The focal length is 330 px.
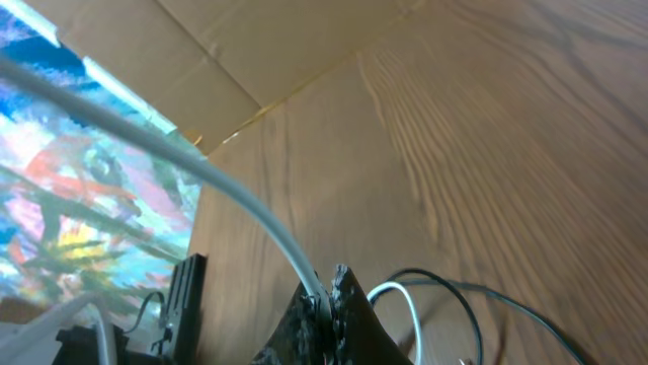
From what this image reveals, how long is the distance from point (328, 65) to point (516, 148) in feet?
1.620

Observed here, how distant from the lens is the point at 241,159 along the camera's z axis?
743 millimetres

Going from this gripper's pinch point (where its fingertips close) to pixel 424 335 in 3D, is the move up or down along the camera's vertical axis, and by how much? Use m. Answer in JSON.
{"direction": "down", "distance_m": 0.111}

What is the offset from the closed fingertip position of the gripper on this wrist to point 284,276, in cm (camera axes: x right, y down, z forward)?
(-5.1, 9.8, 36.4)

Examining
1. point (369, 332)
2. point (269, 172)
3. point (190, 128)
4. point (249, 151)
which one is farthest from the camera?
point (190, 128)

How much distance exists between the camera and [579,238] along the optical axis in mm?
280

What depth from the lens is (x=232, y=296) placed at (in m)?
0.497

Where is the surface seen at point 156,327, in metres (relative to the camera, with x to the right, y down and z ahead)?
(-0.258, 0.230, 0.510)

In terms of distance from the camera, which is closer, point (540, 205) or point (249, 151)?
point (540, 205)

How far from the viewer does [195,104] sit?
0.786m

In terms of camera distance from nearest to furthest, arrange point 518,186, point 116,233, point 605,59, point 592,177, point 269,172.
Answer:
point 592,177 → point 518,186 → point 605,59 → point 269,172 → point 116,233

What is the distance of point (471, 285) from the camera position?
30.9 centimetres

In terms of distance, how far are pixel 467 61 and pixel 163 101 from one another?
0.656m

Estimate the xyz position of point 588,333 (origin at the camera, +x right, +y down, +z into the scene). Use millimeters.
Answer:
(200, 113, 243)

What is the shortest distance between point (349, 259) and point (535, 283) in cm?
19.7

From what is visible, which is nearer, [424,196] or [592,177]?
[592,177]

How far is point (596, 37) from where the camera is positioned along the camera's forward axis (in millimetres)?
385

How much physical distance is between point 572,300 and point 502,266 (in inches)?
2.23

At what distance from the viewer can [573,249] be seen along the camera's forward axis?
27.8 centimetres

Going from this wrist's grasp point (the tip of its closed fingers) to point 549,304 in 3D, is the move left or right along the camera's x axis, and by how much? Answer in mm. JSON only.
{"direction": "right", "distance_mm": 187}

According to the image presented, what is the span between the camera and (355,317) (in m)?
0.065

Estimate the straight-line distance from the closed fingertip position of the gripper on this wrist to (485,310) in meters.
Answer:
0.257

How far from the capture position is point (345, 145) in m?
0.548

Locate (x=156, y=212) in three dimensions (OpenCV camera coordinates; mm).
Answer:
(-519, 99, 1033)

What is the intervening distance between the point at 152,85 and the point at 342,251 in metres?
0.607

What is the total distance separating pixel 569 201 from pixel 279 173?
17.26 inches
